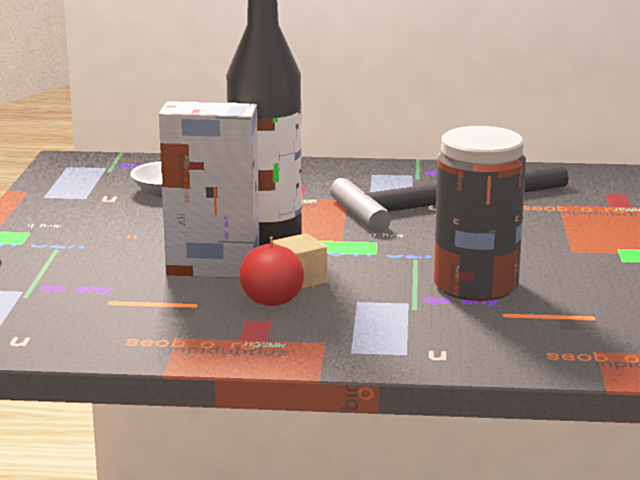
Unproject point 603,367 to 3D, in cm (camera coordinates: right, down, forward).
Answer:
(24.7, 11.1, 119.6)

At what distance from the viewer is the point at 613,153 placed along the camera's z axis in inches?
75.64

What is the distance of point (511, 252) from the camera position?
4.305 ft

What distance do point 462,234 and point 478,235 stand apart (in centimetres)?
1.5

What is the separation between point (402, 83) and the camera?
190.6 centimetres

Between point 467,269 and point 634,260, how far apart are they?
21.6 centimetres

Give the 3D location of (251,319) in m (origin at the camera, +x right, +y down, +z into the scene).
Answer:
(-0.064, 0.074, 1.287)

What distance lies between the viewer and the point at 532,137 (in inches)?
75.64

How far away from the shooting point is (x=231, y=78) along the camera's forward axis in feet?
4.503

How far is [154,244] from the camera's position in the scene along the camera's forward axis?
1.461 meters

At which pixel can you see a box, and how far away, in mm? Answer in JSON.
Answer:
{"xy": [209, 187], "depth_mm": 1343}

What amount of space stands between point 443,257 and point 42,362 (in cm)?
39.1

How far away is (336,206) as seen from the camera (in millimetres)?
1569

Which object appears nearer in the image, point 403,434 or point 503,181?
point 503,181

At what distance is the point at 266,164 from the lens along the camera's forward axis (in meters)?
1.388

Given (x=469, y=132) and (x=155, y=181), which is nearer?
(x=469, y=132)

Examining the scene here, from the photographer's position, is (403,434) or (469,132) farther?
(403,434)

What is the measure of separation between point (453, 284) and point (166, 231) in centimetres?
28.8
